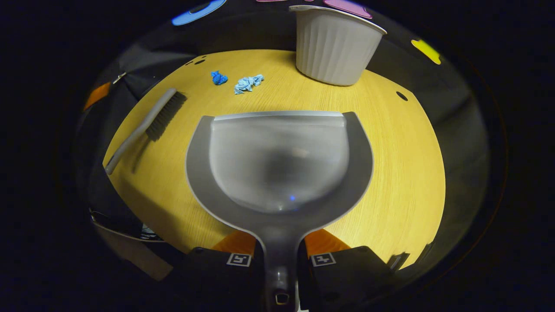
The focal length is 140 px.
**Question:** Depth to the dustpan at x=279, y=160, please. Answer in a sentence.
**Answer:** The camera sees the dustpan at x=279, y=160 at a depth of 16.5 centimeters.

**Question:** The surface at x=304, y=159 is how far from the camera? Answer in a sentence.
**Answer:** The depth of the surface at x=304, y=159 is 16.3 centimeters.

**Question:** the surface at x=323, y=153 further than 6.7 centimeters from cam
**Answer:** Yep.

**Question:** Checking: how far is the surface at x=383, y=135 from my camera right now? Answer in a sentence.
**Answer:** The distance between the lens and the surface at x=383, y=135 is 20.9 centimeters.

